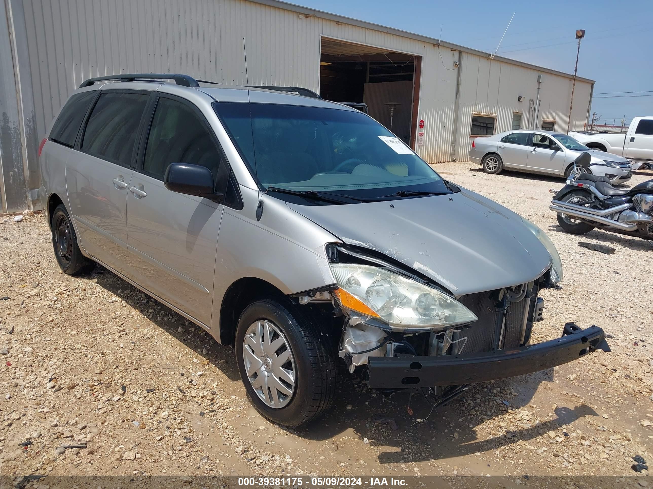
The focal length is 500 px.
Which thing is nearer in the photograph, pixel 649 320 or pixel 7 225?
pixel 649 320

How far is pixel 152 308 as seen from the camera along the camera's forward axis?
14.9 ft

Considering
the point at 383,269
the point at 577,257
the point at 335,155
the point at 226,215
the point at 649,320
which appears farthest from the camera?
the point at 577,257

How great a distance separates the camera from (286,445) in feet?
9.23

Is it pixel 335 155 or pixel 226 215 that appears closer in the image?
pixel 226 215

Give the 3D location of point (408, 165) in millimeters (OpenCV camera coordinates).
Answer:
(644, -618, 3904)

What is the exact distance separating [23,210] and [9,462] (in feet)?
23.0

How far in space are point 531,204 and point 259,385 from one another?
32.3 ft

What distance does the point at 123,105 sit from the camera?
417 cm

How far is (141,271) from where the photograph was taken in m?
3.84

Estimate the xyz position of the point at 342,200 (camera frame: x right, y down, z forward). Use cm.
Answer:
(10, -26, 295)

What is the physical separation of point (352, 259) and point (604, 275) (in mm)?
4842

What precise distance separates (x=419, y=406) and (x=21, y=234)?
20.7 feet

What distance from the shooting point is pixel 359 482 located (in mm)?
2564

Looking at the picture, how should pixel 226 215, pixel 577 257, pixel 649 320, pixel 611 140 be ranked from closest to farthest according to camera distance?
pixel 226 215, pixel 649 320, pixel 577 257, pixel 611 140

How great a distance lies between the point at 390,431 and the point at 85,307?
302 centimetres

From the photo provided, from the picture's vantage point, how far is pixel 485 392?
3438 millimetres

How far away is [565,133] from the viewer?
26281 millimetres

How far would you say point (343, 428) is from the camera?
2.99 m

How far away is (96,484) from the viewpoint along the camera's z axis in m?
2.46

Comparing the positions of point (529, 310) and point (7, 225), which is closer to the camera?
point (529, 310)

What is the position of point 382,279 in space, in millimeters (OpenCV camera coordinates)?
(275, 170, 2457)

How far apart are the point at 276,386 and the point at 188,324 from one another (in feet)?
5.53
